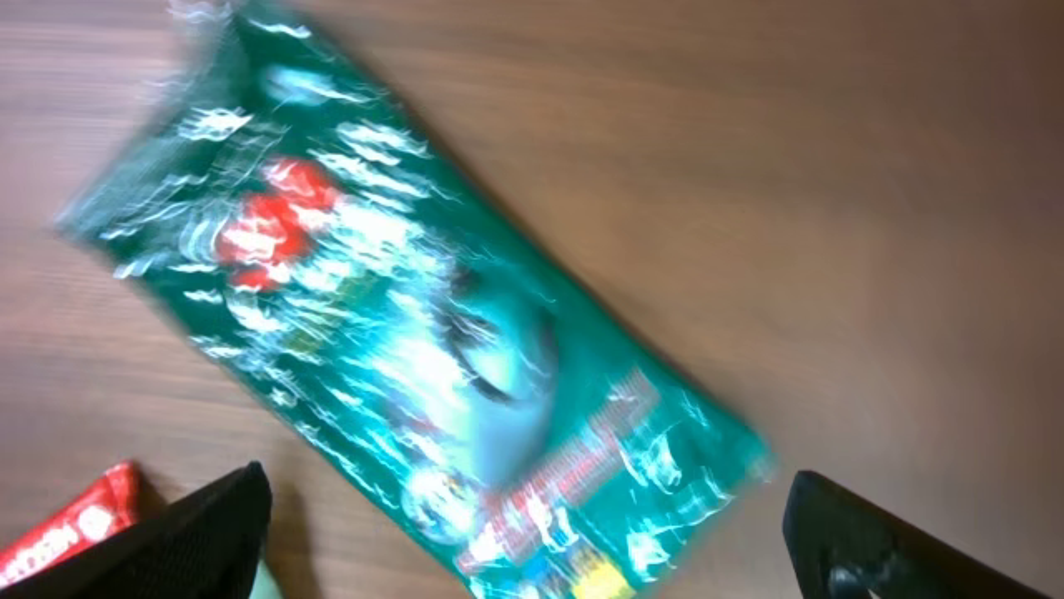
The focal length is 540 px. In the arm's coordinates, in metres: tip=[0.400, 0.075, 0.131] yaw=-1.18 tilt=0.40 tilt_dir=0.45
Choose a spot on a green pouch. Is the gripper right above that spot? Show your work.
Green pouch: at (338, 268)
Where the gripper would land: (537, 376)
Gap right in the image ≈ -0.083 m
Gap up in the image ≈ 0.043 m
Image right, in the arm's axes = (cos(yaw), sin(yaw)) = (cos(-1.18), sin(-1.18)) = (0.381, -0.925)
Image up, in the arm's axes = (-sin(yaw), cos(yaw)) = (0.925, 0.381)
Move = gap right × image right + gap up × image up = -0.083 × (0.381, -0.925) + 0.043 × (0.925, 0.381) = (0.008, 0.093) m
New position = tip + move = (0.400, 0.075) + (0.008, 0.093) = (0.408, 0.168) m
Distance to move = √(0.008² + 0.093²) = 0.093 m
Lined up (within 0.02 m)? 0.093 ≥ 0.02, so no
